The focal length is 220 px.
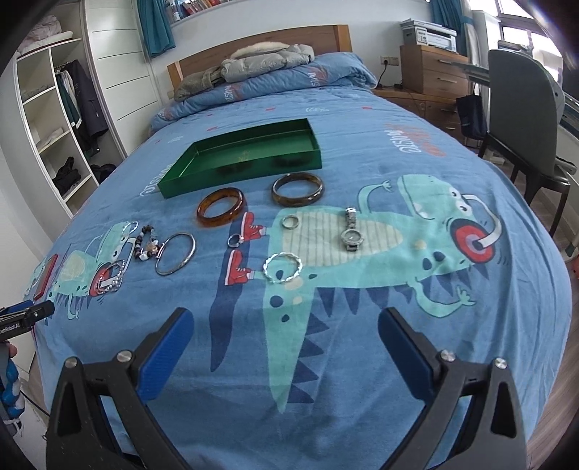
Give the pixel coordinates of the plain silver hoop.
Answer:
[176, 253]

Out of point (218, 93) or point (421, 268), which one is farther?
point (218, 93)

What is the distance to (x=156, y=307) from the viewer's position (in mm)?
220

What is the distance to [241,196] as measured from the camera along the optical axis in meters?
0.30

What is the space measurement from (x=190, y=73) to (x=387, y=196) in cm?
204.7

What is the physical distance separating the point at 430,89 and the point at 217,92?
1543 millimetres

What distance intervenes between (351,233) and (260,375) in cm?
17.4

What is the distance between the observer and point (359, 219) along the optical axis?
10.03 inches

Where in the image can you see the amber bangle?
(219, 207)

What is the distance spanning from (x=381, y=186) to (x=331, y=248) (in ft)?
0.43

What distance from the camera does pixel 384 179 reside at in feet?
0.97

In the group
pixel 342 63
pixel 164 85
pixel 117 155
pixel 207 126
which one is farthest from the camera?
pixel 164 85

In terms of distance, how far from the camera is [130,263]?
0.940 feet

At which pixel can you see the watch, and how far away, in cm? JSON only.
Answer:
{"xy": [351, 231], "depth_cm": 24.3}

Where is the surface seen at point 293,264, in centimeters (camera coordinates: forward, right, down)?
(22.9, 0.7, 2.2)

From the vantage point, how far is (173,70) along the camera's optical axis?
1.33 meters

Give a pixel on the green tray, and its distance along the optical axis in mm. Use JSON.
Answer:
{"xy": [232, 176], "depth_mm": 353}

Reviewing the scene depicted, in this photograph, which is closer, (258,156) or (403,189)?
(403,189)

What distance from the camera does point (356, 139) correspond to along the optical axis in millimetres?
418

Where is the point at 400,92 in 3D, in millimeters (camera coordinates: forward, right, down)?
(1192, 833, -1106)

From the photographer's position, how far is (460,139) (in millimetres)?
1320

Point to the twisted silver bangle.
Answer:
(283, 268)

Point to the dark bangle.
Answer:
(298, 189)
